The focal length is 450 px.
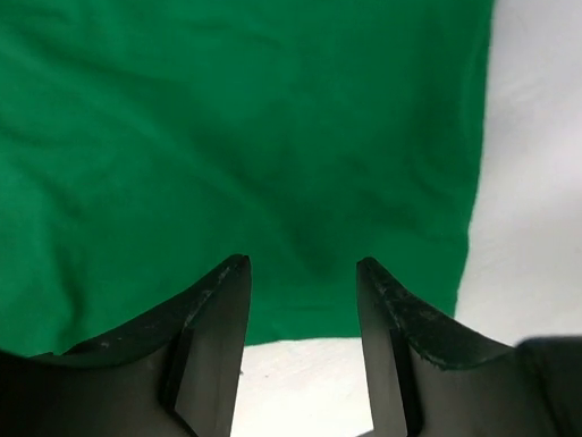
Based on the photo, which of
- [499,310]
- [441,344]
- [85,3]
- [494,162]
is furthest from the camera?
[499,310]

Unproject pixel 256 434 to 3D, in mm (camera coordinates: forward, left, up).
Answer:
(240, 18, -116)

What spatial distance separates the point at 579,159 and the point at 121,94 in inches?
7.78

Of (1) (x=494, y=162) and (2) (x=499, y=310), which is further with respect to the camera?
(2) (x=499, y=310)

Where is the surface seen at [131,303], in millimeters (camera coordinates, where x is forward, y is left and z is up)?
(213, 75, -40)

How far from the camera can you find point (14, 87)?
17.9 cm

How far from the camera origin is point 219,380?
114 millimetres

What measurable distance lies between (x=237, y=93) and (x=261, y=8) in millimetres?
34

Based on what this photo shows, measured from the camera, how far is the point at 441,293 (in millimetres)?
209

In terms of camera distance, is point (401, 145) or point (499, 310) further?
point (499, 310)

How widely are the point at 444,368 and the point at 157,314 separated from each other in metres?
0.065

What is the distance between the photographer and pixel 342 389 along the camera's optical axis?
23.1 cm

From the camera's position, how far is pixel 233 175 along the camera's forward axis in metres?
0.189

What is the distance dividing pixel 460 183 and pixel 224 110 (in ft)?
0.347

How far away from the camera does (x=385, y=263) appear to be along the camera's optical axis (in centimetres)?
20.3

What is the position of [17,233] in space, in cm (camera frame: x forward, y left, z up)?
(20.0, 11.9, -0.6)

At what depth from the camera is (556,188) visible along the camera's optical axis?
0.639 feet

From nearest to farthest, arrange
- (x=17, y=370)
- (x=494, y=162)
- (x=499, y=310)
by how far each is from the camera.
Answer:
(x=17, y=370) < (x=494, y=162) < (x=499, y=310)

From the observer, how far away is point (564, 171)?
0.192 m

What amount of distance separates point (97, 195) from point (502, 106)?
178 mm

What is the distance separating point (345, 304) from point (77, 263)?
123mm

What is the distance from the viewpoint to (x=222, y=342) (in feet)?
0.387

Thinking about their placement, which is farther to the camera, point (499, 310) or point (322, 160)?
point (499, 310)
